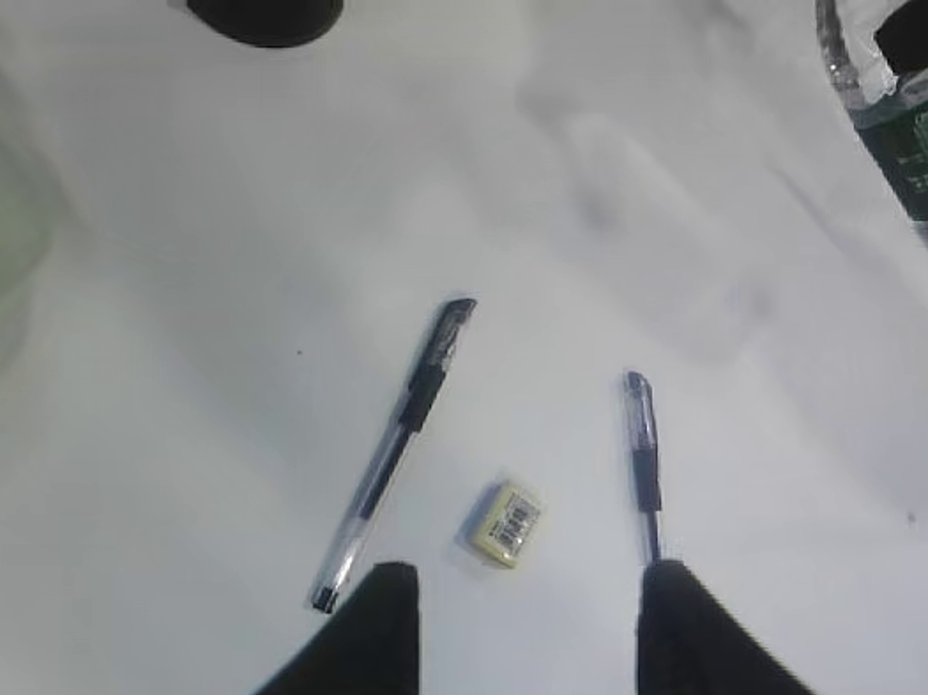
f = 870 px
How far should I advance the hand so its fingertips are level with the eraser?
22.6 centimetres
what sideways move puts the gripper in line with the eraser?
0.7 centimetres to the left
